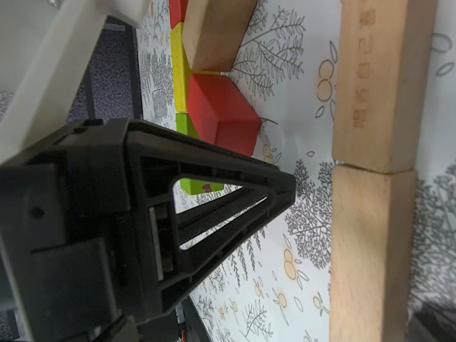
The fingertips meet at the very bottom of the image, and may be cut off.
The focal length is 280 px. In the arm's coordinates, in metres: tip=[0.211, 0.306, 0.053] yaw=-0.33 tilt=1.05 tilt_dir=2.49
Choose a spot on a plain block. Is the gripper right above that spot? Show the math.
Plain block: pixel (369, 285)
Going straight down, the gripper lands at: (333, 300)
Error right in the image ≈ 0.016 m
Error up in the image ≈ 0.014 m
Image right, in the arm's axes = (cos(yaw), sin(yaw)) = (cos(-0.33), sin(-0.33)) = (0.946, -0.324)
Image up, in the arm's axes = (-sin(yaw), cos(yaw)) = (0.324, 0.946)
Move = error right × image right + error up × image up = 0.016 × (0.946, -0.324) + 0.014 × (0.324, 0.946) = (0.020, 0.008) m
Target = tip + move = (0.211, 0.306) + (0.020, 0.008) = (0.231, 0.314) m
Length of the move = √(0.020² + 0.008²) = 0.022 m
Lined up (within 0.02 m)? 0.022 ≥ 0.02, so no
